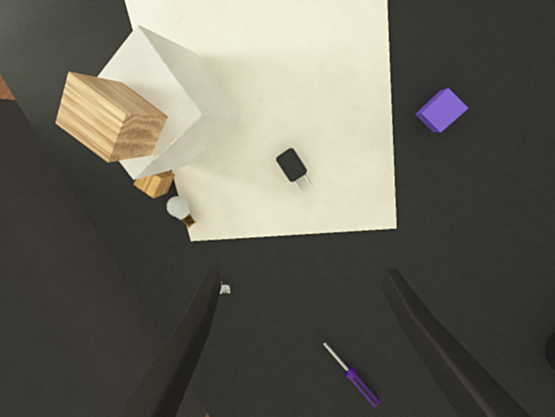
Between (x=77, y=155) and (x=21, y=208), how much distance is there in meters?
0.237

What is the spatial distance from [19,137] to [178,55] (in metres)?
0.507

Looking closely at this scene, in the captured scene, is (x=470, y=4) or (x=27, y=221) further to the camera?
(x=27, y=221)

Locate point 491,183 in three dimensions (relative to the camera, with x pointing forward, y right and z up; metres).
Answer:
(0.251, 0.208, 0.024)

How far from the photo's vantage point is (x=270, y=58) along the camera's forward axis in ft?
0.857

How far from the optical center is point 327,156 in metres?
0.277

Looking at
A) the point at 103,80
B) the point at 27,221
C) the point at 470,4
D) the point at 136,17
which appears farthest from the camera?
the point at 27,221

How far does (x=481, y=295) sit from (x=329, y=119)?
0.255 metres

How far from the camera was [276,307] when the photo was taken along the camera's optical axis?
35.6cm

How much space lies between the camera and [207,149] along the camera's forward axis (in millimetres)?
307

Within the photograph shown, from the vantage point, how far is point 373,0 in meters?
0.228

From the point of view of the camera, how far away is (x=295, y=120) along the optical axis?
0.274m

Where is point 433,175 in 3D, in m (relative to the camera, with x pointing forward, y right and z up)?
(0.260, 0.157, 0.034)

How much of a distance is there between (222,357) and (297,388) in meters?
0.125

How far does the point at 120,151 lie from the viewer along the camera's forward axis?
0.616 feet

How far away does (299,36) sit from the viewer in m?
0.249

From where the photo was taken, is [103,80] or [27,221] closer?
[103,80]
